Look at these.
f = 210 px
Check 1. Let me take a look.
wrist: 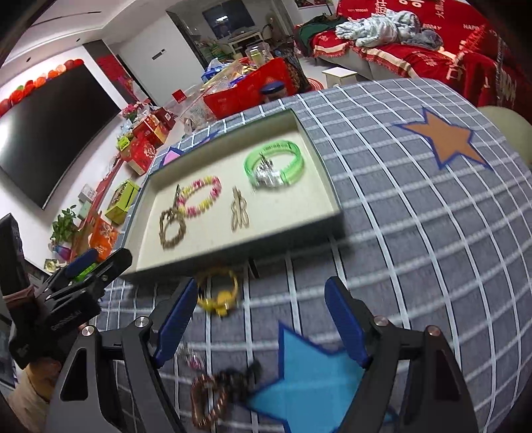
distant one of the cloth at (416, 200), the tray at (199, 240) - the tray
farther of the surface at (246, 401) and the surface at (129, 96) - the surface at (129, 96)
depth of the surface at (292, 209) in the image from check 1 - 214 millimetres
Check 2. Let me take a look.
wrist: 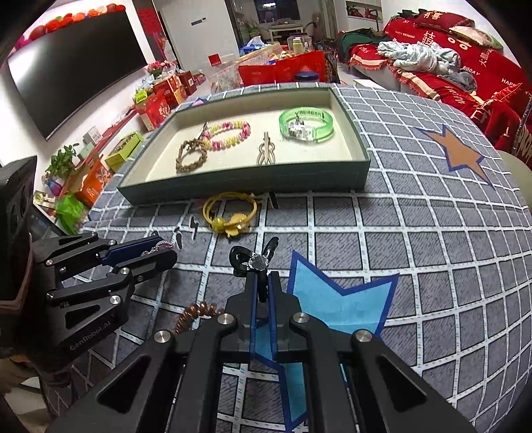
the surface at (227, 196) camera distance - 211 millimetres
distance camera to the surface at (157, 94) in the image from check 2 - 1840 millimetres
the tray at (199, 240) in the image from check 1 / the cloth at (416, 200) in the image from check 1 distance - 248 millimetres
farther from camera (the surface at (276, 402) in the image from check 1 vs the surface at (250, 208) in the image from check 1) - the surface at (250, 208) in the image from check 1
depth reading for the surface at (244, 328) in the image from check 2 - 70 millimetres
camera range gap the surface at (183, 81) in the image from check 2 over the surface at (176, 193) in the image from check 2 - 1985 millimetres
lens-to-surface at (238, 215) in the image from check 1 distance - 233 millimetres
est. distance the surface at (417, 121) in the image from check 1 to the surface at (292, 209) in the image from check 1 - 248 millimetres
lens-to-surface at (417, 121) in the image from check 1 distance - 224 millimetres
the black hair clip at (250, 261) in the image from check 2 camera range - 117 millimetres
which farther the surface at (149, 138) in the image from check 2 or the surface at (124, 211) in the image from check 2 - the surface at (149, 138) in the image from check 2
